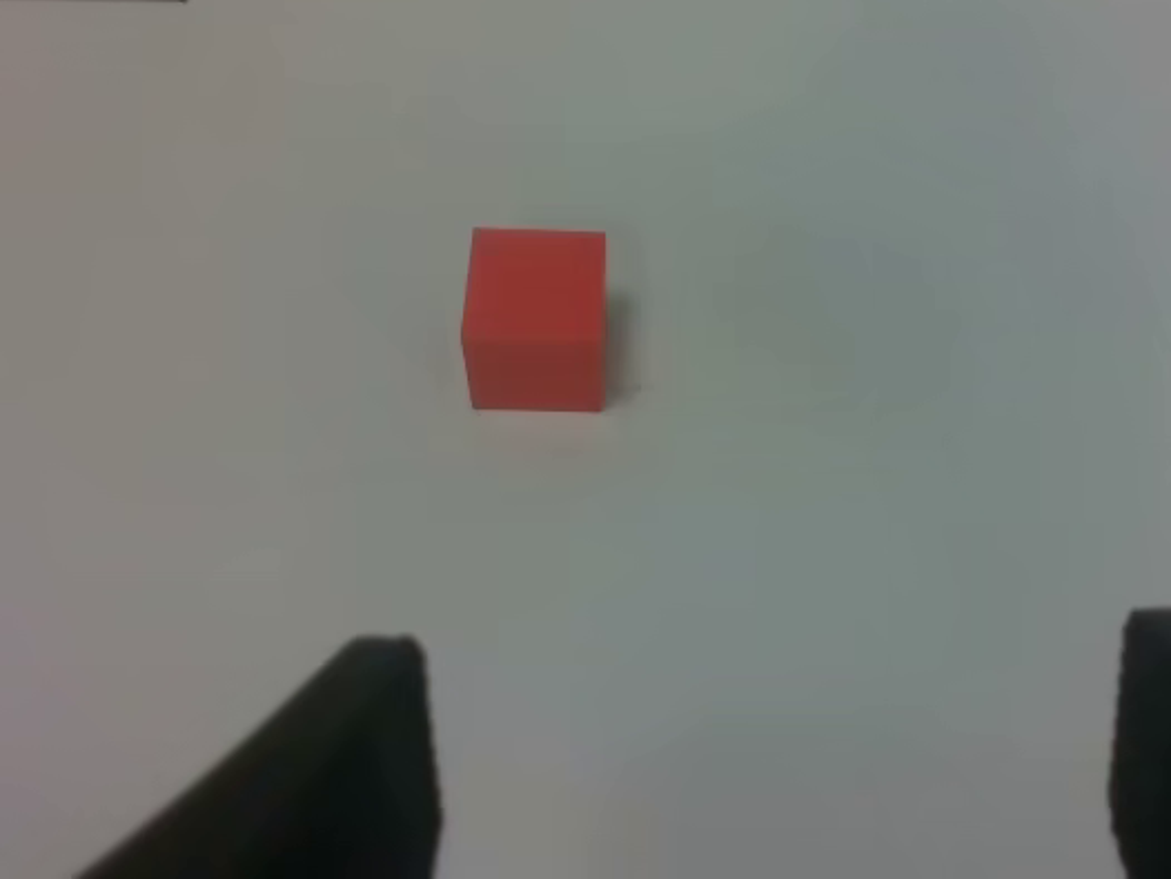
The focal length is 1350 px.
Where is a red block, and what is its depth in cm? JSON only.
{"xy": [530, 332], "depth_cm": 38.4}
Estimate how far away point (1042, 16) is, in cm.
54.8
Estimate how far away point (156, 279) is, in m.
0.433
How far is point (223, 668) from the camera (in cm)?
35.5
